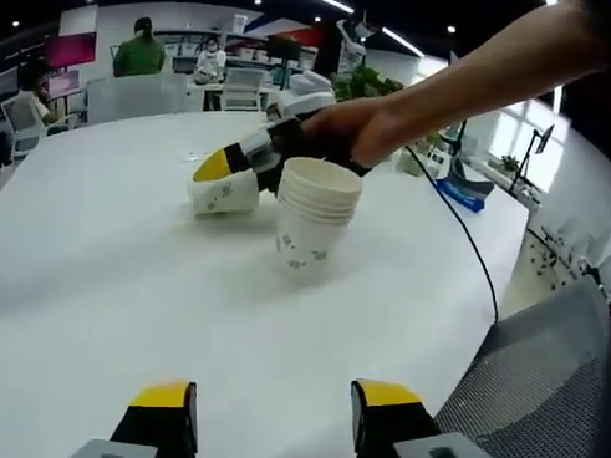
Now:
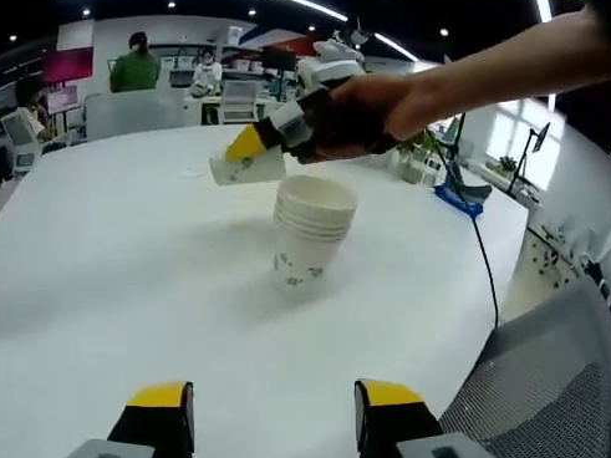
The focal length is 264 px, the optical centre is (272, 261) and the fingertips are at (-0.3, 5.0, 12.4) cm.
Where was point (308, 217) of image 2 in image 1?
[312, 198]
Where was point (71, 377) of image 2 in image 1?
[69, 362]
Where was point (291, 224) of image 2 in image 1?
[296, 205]
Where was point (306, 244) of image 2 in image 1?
[310, 226]
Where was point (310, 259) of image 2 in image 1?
[314, 242]
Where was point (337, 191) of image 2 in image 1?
[342, 173]
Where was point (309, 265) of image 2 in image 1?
[312, 248]
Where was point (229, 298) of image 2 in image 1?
[230, 281]
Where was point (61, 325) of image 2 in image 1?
[59, 308]
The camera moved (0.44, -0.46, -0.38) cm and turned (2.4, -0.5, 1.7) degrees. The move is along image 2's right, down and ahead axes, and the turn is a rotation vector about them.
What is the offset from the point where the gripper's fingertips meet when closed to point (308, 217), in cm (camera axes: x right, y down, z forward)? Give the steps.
In image 1: (312, 198)
Lens distortion: small
With the camera's turn undone = (312, 198) rotated by (-2.4, 0.5, -1.7) degrees = (312, 208)
Shift in y = 208 - 217 = -9 px, too small to triangulate
Depth: about 22.0 cm
Right of the camera = (x - centre x) * depth / focal length = (308 - 272) * 22.0 / 264 = 3.0 cm
Down from the camera = (y - centre y) * depth / focal length = (217 - 261) * 22.0 / 264 = -3.7 cm
From the fingertips = (right, down, depth) - fingertips = (3.0, -3.7, 22.0) - (-0.3, 5.0, 12.4) = (3.3, -8.7, 9.6) cm
Between the fingers? no
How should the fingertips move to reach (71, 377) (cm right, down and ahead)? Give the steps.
In image 1: (69, 362)
Lens distortion: too large to triangulate
Depth: about 16.2 cm
Right of the camera: about -17.4 cm
Down from the camera: about 10.1 cm
From the fingertips = (right, down, depth) - fingertips = (-17.4, 10.1, 16.2) - (-0.3, 5.0, 12.4) = (-17.1, 5.1, 3.8) cm
Between the fingers? no
